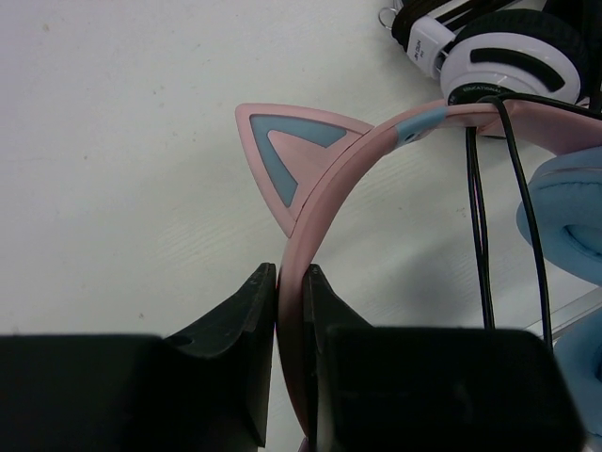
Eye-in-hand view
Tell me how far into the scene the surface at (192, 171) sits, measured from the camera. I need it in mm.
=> 328
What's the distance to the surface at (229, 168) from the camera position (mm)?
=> 328
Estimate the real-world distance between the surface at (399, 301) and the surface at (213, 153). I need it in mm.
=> 210
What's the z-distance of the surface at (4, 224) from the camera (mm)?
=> 328
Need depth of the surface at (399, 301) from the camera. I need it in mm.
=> 318
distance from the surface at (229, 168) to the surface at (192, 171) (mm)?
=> 33
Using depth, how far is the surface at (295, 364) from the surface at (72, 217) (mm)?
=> 296
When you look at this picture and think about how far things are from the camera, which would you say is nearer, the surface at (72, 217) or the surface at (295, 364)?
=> surface at (295, 364)
